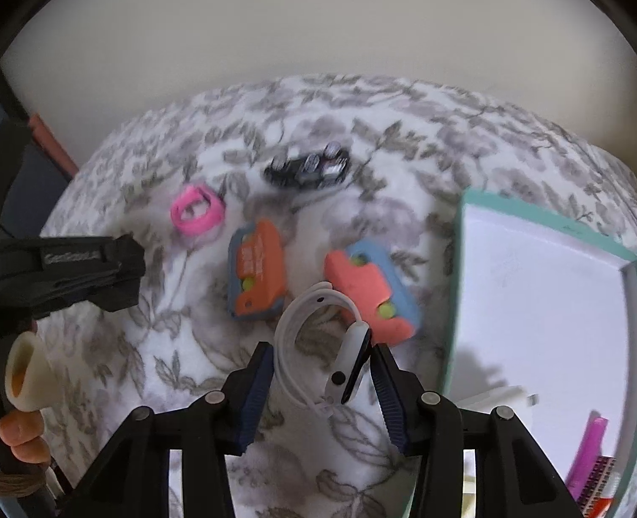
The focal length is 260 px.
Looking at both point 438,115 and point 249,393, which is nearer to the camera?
point 249,393

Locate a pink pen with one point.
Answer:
(587, 451)

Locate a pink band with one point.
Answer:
[197, 210]

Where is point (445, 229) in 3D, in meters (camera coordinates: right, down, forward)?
(0.097, -0.024, 0.183)

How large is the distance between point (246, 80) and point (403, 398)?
0.54 m

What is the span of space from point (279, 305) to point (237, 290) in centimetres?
3.1

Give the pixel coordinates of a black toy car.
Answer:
(308,168)

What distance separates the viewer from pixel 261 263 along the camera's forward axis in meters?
0.17

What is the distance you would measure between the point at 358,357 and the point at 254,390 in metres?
0.04

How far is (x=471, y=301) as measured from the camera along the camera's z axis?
0.497 ft

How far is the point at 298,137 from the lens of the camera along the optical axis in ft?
0.86

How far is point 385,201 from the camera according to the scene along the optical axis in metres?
0.20

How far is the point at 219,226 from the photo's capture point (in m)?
0.22

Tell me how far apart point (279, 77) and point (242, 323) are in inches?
16.44

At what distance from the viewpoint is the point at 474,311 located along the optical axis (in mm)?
148

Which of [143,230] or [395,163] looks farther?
[143,230]

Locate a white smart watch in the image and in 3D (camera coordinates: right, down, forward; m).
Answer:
(327, 354), at (0.006, 0.060, 0.156)

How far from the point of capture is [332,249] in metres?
0.19

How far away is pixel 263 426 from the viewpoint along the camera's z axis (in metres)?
0.14

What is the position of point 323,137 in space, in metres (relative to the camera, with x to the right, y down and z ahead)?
(0.005, -0.129, 0.255)

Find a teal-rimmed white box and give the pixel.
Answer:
[466,253]

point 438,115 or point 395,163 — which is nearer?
point 395,163
